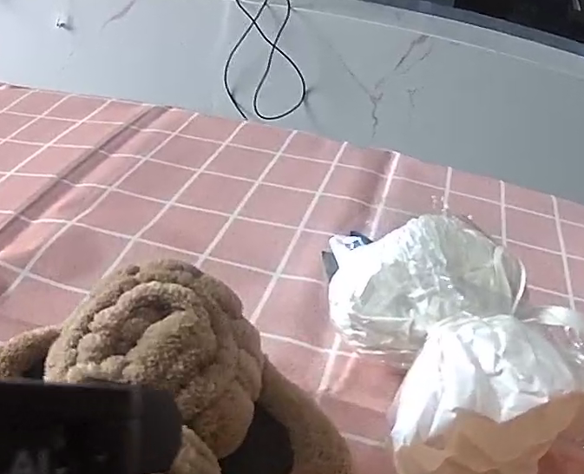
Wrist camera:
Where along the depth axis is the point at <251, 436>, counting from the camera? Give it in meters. 0.202 m from the camera.
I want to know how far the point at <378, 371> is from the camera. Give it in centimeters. I'd say 26.5 cm.
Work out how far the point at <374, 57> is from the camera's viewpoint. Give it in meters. Roughly 1.392 m from the viewpoint.
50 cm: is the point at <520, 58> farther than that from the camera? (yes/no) yes
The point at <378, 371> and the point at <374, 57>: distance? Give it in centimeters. Close to 122.3 cm.
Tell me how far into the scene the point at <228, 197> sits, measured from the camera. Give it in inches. Roughly 15.1 in from the viewpoint.
